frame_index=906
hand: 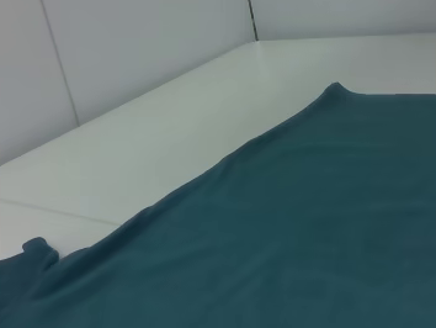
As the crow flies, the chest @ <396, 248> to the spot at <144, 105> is 0.607 m.
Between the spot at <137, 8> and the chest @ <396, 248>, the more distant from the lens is the spot at <137, 8>.
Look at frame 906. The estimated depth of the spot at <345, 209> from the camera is 0.619 m.
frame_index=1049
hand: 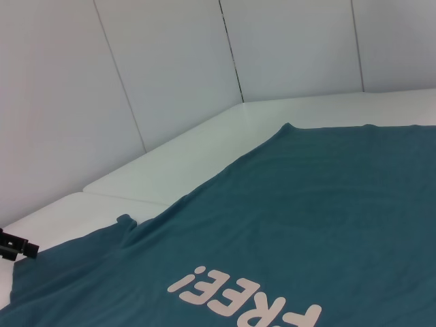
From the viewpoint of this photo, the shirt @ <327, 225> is 0.504 m away.
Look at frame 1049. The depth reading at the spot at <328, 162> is 0.682 m.
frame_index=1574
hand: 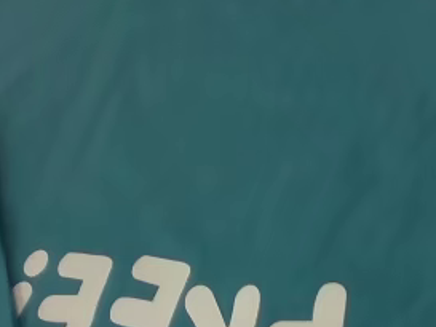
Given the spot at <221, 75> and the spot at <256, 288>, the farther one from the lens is the spot at <221, 75>.
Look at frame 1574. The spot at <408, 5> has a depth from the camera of 0.420 m.
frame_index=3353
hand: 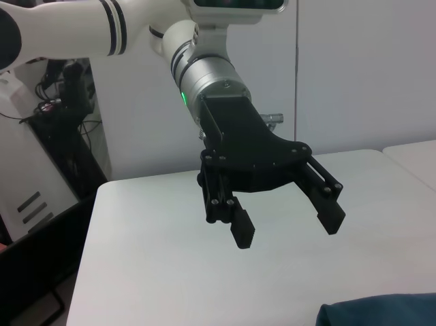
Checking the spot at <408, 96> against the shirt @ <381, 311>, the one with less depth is the shirt @ <381, 311>.
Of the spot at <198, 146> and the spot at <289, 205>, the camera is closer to the spot at <289, 205>.
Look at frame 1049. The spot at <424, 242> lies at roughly 0.424 m from the camera.
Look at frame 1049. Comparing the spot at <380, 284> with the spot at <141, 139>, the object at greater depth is the spot at <141, 139>.
